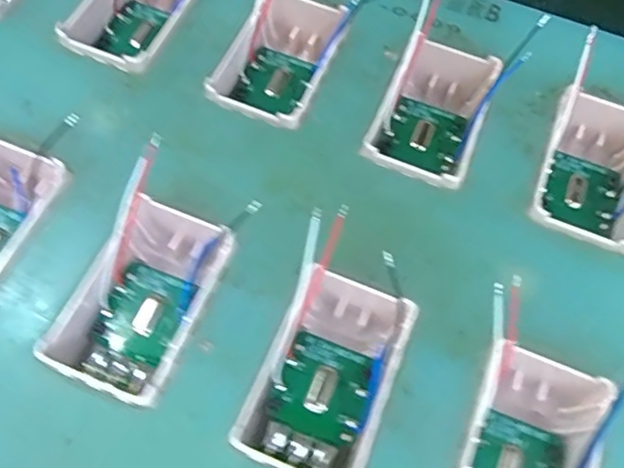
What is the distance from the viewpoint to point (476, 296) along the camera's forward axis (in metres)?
0.097

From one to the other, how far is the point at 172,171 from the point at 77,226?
1.9 centimetres

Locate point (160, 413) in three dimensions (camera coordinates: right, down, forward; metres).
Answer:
(-0.022, 0.027, 0.086)

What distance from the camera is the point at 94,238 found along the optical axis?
0.321ft

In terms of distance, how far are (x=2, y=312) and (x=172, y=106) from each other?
1.85 inches

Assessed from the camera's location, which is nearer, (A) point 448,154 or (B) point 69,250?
(B) point 69,250

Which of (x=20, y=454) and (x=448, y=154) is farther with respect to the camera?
(x=448, y=154)

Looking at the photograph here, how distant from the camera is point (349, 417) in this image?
0.095 m

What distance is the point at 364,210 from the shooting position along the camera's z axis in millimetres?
103

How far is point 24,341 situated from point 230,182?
0.042 metres

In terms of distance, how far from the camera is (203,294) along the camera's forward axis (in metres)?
0.094

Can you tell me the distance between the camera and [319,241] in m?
0.093

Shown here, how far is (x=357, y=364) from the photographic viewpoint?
0.323 feet

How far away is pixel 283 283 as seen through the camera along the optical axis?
96 mm

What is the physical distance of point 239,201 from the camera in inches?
4.06

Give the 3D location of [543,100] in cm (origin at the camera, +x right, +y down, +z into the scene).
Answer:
(4.6, -2.6, 11.5)

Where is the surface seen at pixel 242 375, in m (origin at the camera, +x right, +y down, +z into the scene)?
(-0.011, 0.022, 0.089)

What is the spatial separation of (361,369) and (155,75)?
68 millimetres

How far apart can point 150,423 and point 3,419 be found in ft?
0.069

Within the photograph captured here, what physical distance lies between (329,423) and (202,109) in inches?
2.43
